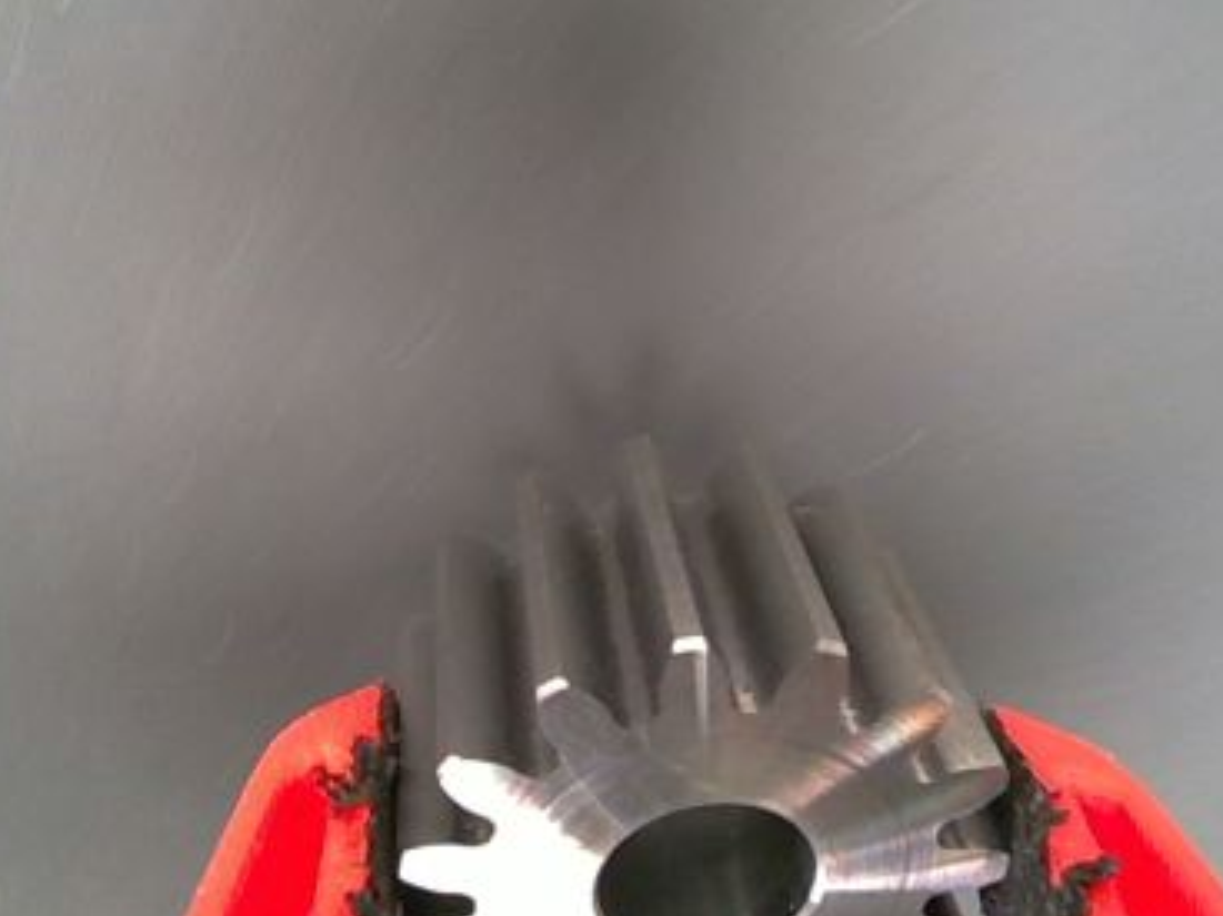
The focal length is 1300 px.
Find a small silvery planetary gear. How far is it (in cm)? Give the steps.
Pixel: (711, 741)
Edge pixels: (411, 761), (998, 761)
Apparent size = 998 − 411 = 587 px
Physical size ≈ 3.8 cm
Depth = focal length × physical size ÷ apparent size = 1300 × 3.8 ÷ 587 = 8.4 cm
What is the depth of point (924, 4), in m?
0.121
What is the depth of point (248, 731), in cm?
14.2
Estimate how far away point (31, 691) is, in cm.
13.6
